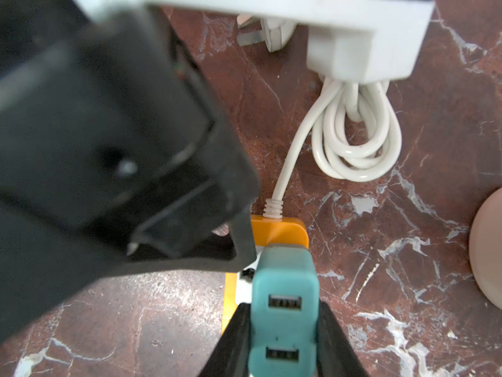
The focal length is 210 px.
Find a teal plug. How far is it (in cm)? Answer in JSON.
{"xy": [284, 309], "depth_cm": 8.2}
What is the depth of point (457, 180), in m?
0.171
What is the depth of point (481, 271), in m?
0.160
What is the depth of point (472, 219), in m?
0.171
